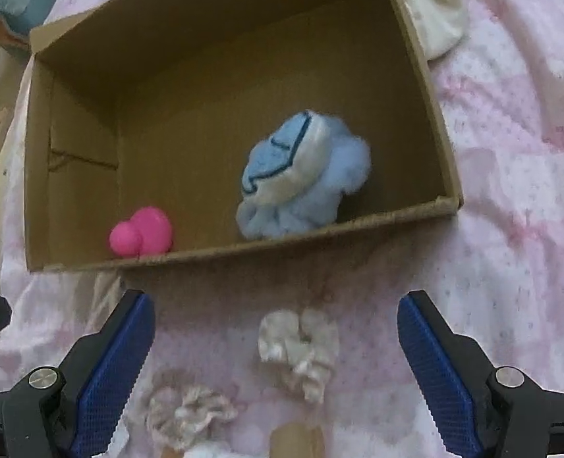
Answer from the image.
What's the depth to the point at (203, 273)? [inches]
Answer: 11.3 inches
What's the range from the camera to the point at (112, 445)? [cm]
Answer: 25.5 centimeters
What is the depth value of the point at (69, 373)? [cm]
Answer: 7.9 centimeters
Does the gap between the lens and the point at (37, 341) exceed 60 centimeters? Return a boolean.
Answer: false
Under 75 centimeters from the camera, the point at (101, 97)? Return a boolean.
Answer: true
